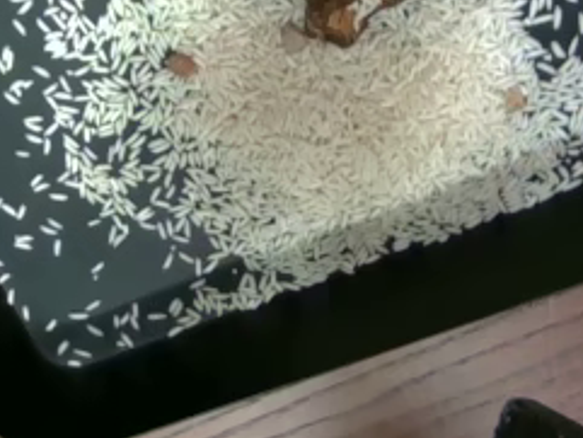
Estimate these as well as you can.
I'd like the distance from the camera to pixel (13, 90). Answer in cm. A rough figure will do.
26
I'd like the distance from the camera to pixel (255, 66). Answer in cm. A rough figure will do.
26
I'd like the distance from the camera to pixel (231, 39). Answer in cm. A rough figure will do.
26
